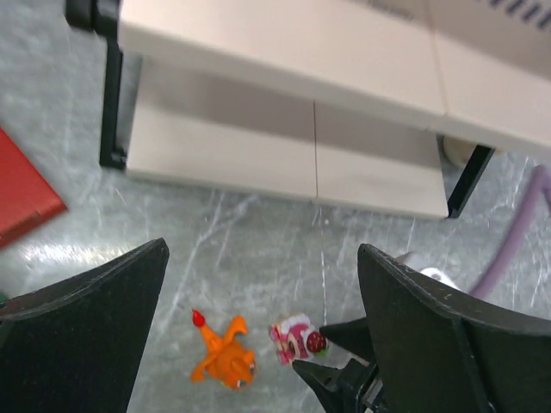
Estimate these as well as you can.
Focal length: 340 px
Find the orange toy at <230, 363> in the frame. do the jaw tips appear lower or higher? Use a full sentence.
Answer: The jaw tips are higher in the frame.
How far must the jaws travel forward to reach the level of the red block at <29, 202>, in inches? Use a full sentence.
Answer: Moving straight along its axis, the tool tip reaches the level of the red block at <29, 202> after 4.7 in.
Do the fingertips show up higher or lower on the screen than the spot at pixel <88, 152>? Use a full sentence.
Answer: The fingertips are lower in the picture.
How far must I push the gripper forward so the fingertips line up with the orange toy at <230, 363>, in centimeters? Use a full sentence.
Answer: For the fingertips to be even with the orange toy at <230, 363>, the arm must advance 0.7 cm.
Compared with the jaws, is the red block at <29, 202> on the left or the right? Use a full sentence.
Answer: To reach the red block at <29, 202>, the hand has to go left.
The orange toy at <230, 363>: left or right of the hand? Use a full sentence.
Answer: Relative to the gripper, the orange toy at <230, 363> is on the left.
